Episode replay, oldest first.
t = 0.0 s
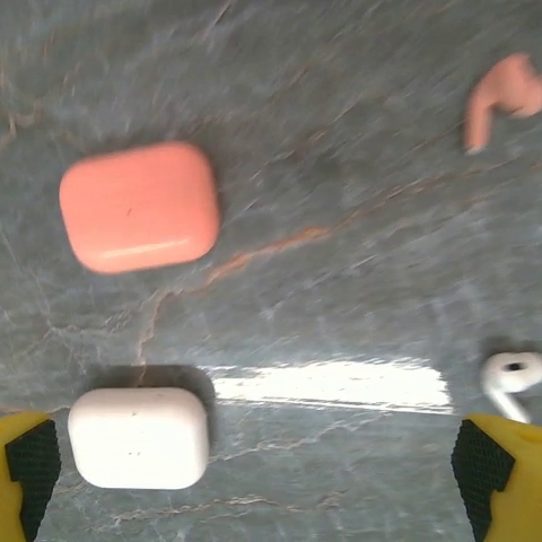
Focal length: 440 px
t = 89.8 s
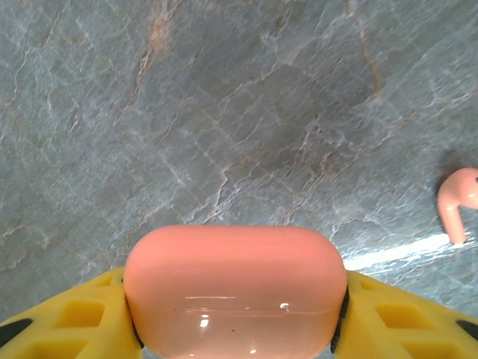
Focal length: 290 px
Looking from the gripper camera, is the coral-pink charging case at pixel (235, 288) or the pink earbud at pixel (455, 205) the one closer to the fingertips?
the coral-pink charging case
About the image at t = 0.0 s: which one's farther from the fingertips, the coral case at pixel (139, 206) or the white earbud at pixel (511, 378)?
the white earbud
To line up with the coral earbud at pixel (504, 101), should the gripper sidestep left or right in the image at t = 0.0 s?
right
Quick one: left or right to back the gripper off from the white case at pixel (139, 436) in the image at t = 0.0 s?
right
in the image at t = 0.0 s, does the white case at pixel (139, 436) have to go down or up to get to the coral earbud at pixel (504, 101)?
up
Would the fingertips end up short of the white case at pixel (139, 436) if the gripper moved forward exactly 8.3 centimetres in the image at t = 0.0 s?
no
